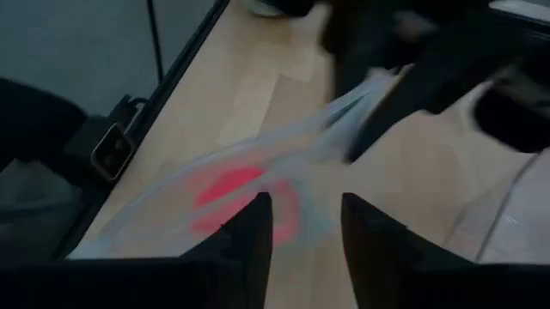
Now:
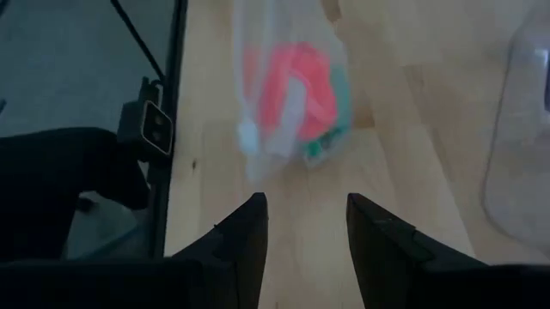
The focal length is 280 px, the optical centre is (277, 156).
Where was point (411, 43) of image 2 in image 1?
[382, 170]
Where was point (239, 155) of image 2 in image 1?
[181, 211]
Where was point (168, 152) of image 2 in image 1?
[113, 177]
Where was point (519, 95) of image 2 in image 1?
hidden
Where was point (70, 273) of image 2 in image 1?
on the gripper
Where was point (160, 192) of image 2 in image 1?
[84, 215]
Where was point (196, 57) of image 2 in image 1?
[189, 92]
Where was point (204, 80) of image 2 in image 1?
[186, 118]
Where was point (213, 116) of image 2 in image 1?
[176, 158]
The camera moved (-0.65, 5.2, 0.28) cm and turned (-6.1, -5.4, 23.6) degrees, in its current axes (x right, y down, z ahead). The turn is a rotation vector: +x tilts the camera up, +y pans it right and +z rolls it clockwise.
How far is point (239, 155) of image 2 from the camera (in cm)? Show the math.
In image 1: (181, 211)
Lens distortion: small
Without the rotation = (181, 211) rotated by (6.1, 5.4, -23.6) degrees = (233, 207)
Parallax in y = 207 − 155 = 52 px
Pixels from centre = 207 − 156 = 51 px
Depth = (focal length × move down − pixels from centre × move ahead) ÷ parallax = (280 × 5.2 − 51 × 0.28) ÷ 52 = (1456 − 14.28) ÷ 52 = 1441.72 ÷ 52 = 27.7 cm
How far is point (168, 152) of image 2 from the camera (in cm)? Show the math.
In image 1: (113, 177)
Lens distortion: small
Without the rotation = (113, 177) rotated by (6.1, 5.4, -23.6) degrees = (163, 203)
Parallax in y = 203 − 152 = 51 px
Pixels from centre = 203 − 156 = 47 px
Depth = (focal length × move down − pixels from centre × move ahead) ÷ parallax = (280 × 5.2 − 47 × 0.28) ÷ 51 = (1456 − 13.16) ÷ 51 = 1442.84 ÷ 51 = 28.3 cm
